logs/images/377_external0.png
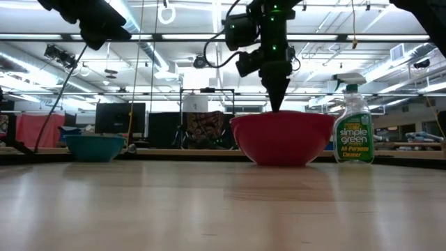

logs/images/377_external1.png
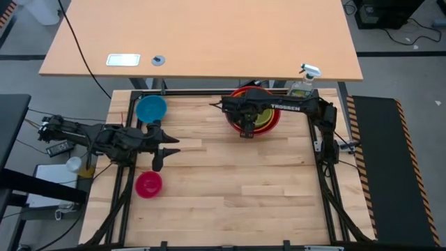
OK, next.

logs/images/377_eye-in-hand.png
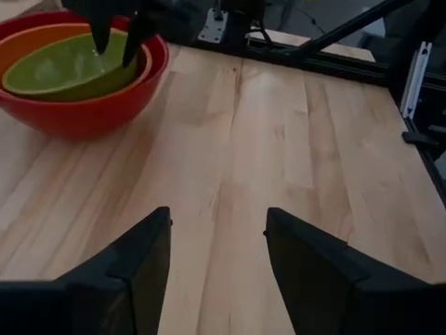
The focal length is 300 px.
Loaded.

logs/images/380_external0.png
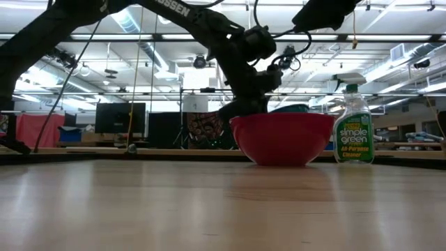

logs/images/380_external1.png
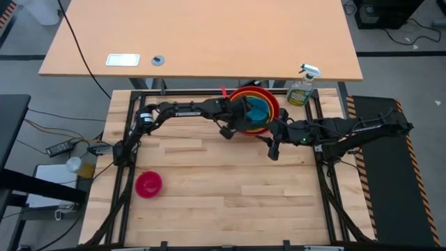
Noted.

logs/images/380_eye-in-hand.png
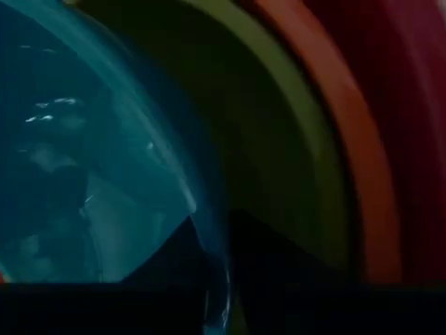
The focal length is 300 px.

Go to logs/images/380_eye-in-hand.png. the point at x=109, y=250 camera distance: 142 mm.
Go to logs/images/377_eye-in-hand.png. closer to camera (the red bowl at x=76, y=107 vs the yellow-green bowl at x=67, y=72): The red bowl.
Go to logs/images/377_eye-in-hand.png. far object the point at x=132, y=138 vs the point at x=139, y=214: The point at x=132, y=138.
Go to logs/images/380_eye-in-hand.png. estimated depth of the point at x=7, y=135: 129 mm.
